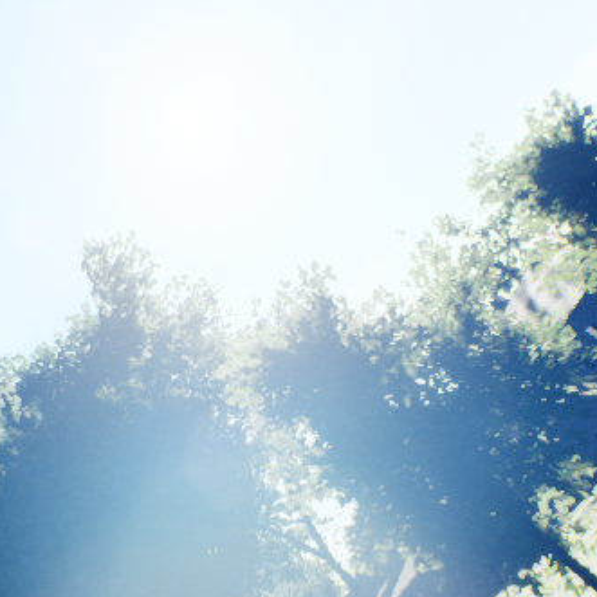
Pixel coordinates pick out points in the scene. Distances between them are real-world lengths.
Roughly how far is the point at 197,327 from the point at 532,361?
2900cm

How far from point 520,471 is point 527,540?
873 millimetres

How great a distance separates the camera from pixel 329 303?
9325 millimetres

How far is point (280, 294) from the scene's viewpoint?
10130mm

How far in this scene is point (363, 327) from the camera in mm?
9137

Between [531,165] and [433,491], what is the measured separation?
8.46 metres

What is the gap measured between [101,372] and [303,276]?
30224mm

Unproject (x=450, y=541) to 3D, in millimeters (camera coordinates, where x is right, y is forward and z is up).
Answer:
(2089, 7964, -3453)

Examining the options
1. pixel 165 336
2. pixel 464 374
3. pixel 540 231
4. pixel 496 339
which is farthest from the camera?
pixel 165 336

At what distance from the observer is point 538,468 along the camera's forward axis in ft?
25.7

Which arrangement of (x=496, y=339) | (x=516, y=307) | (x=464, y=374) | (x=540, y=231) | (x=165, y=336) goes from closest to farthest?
(x=464, y=374) < (x=496, y=339) < (x=540, y=231) < (x=165, y=336) < (x=516, y=307)

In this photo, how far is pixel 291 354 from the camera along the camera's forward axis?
8.97 meters

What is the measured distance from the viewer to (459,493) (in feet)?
25.0

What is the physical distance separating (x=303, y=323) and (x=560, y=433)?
3116 centimetres

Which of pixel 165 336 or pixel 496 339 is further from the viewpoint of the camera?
pixel 165 336

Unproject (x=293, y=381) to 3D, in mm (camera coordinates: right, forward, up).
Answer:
(-121, 8855, -1338)

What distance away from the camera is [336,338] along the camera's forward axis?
9114mm

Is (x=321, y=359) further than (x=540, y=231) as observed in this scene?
No

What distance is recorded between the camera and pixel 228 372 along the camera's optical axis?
28.1 feet

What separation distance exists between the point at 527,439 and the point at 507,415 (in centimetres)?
68

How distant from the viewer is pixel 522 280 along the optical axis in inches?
1501

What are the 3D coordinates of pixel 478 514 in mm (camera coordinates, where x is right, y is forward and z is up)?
(2328, 7561, -2887)

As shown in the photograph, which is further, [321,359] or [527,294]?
[527,294]
